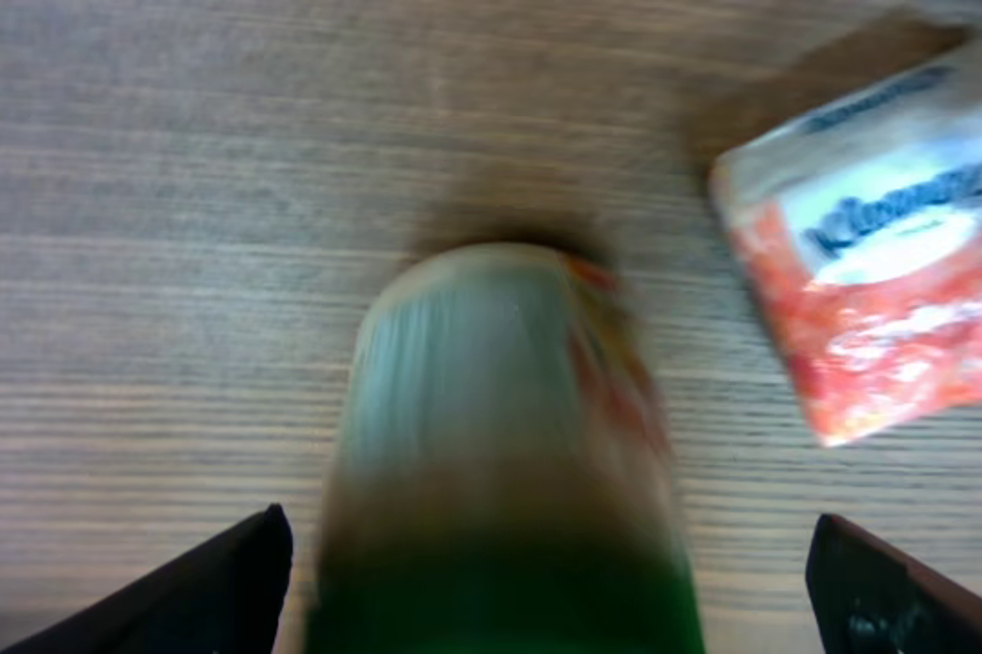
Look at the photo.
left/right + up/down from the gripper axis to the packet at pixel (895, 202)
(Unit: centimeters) In the tool frame, pointing the fingers straight at the packet at pixel (895, 202) calls for a shift of 5.8 centimeters to the right and 4.9 centimeters up.
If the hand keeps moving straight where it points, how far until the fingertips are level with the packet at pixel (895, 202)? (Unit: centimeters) To be level with the packet at pixel (895, 202), the gripper must still advance 2.6 centimeters.
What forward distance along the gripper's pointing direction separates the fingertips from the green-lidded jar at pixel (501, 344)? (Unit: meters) The green-lidded jar at pixel (501, 344) lies ahead of the gripper tips, along the gripper axis, by 0.019 meters.
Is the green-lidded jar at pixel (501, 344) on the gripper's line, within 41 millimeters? Yes.
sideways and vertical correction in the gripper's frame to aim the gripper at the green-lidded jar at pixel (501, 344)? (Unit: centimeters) The sideways and vertical offset from the gripper's axis to the green-lidded jar at pixel (501, 344) is 0.8 centimeters to the left and 2.6 centimeters up.
